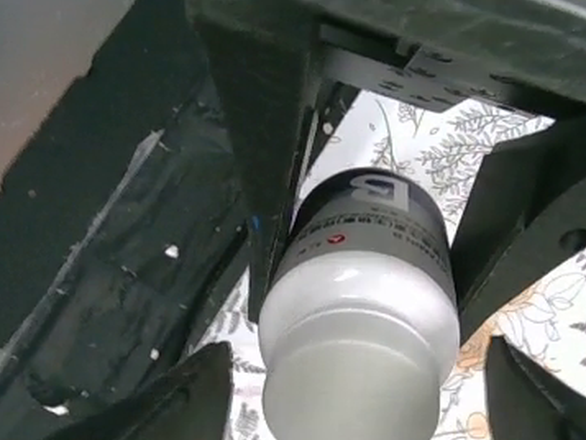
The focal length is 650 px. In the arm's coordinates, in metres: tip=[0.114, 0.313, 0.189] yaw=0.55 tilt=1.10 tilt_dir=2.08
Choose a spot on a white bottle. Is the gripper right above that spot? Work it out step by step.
White bottle: pixel (358, 320)
Spot straight below the gripper: (359, 357)
Offset right in the picture ≈ -0.002 m
Offset up in the picture ≈ 0.007 m
Picture right, in the arm's axes = (cos(yaw), sin(yaw)) = (cos(0.55), sin(0.55)) = (0.853, 0.523)
Picture up, in the arm's axes = (-sin(yaw), cos(yaw)) = (-0.523, 0.853)
Move = offset right · picture right + offset up · picture up = -0.002 · (0.853, 0.523) + 0.007 · (-0.523, 0.853) = (-0.005, 0.005) m
Goal = tip + move = (0.114, 0.313) + (-0.005, 0.005) = (0.109, 0.318) m
Length of the move = √((-0.005)² + 0.005²) = 0.007 m
Lined up (within 0.02 m)? 0.007 < 0.02, so yes
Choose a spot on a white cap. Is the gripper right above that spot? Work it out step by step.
White cap: pixel (352, 394)
Spot straight below the gripper: (359, 357)
Offset right in the picture ≈ -0.002 m
Offset up in the picture ≈ -0.009 m
Picture right, in the arm's axes = (cos(yaw), sin(yaw)) = (cos(0.55), sin(0.55)) = (0.853, 0.523)
Picture up, in the arm's axes = (-sin(yaw), cos(yaw)) = (-0.523, 0.853)
Move = offset right · picture right + offset up · picture up = -0.002 · (0.853, 0.523) + (-0.009) · (-0.523, 0.853) = (0.003, -0.009) m
Goal = tip + move = (0.114, 0.313) + (0.003, -0.009) = (0.117, 0.304) m
Length of the move = √(0.003² + (-0.009)²) = 0.009 m
Lined up (within 0.02 m)? 0.009 < 0.02, so yes
